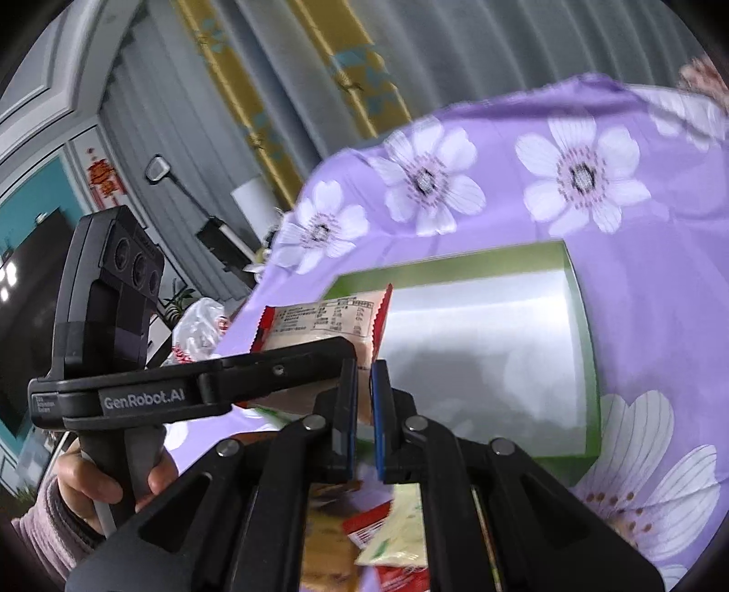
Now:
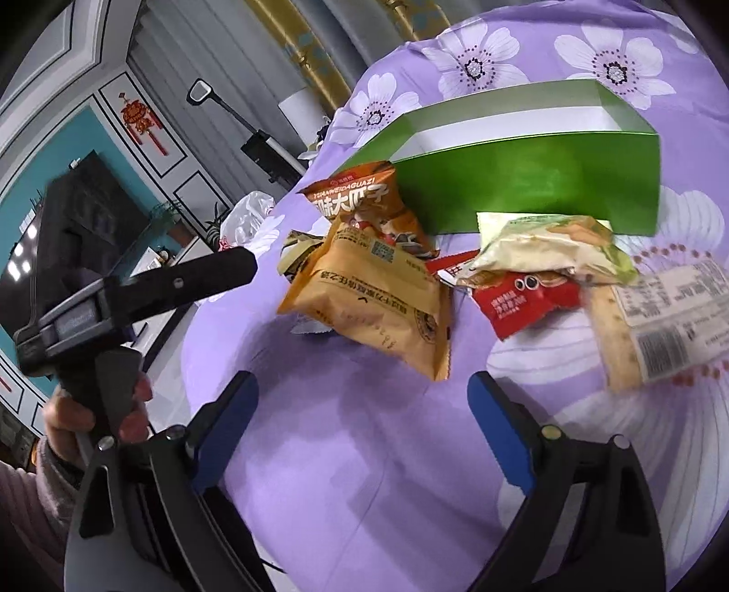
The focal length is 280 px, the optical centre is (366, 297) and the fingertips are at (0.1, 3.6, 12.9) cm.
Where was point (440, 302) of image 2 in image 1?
[351, 563]
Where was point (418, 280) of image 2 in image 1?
[333, 545]
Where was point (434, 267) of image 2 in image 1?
[349, 527]
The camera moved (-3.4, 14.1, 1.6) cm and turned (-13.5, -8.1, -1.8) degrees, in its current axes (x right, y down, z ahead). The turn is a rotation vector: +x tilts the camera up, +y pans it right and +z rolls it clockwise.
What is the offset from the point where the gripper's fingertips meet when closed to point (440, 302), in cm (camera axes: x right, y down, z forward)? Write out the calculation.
In image 1: (351, 563)
Lens distortion: too large to triangulate
Depth by eye ~ 15.5 cm
Right of the camera = (x - centre x) * depth / focal length = (440 - 366) * 15.5 / 280 = 4.1 cm
Down from the camera = (y - centre y) * depth / focal length = (302 - 297) * 15.5 / 280 = 0.3 cm
Offset = (right, down, depth) - fingertips = (4.1, 0.3, 15.5) - (0.1, 3.6, 12.9) = (4.0, -3.3, 2.6) cm
Between the fingers? no
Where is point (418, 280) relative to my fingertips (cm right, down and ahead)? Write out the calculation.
In image 1: (333, 545)
Lens distortion: too large to triangulate
Depth by eye ~ 15.3 cm
Right of the camera = (x - centre x) * depth / focal length = (418 - 366) * 15.3 / 280 = 2.8 cm
Down from the camera = (y - centre y) * depth / focal length = (280 - 297) * 15.3 / 280 = -0.9 cm
Offset = (right, down, depth) - fingertips = (2.8, -0.9, 15.3) - (0.1, 3.6, 12.9) = (2.7, -4.5, 2.4) cm
Between the fingers? no
